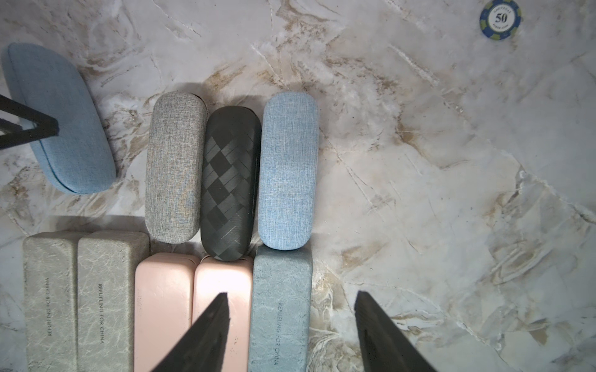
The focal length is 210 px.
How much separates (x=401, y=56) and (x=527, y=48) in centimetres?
13.3

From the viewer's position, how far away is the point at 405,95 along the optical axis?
0.783 ft

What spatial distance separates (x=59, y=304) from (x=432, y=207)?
1.472ft

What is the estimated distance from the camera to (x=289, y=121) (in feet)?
0.70

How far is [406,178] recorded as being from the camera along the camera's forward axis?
0.797 ft

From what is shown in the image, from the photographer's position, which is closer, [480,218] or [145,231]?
[480,218]

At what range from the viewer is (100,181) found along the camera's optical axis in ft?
0.80

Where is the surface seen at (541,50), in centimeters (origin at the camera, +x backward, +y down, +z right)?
(-22.7, -13.6, 26.9)

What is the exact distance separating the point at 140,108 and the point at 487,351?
50.1 cm

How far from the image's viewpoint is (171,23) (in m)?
0.25

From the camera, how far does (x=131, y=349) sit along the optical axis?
244mm

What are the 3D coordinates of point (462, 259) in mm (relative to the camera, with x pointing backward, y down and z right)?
(-243, 81, 196)

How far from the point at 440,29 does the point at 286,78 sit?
0.18 meters

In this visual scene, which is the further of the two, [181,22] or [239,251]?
[181,22]

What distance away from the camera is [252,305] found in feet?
0.75

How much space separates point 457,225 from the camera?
0.24m

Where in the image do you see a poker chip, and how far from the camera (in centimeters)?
(500, 19), 22.7 centimeters

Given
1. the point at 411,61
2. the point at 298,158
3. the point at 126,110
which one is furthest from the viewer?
the point at 126,110
